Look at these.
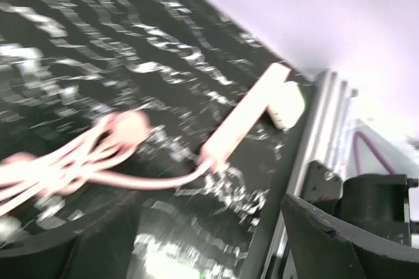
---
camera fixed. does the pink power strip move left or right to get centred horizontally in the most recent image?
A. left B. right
B
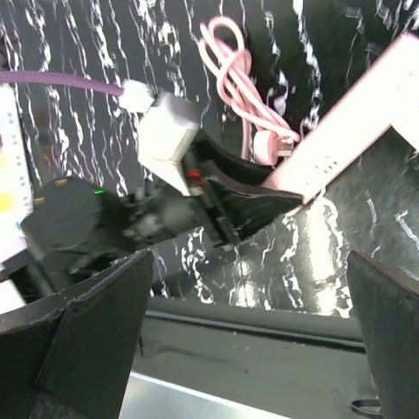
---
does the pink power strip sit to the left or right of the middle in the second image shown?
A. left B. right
B
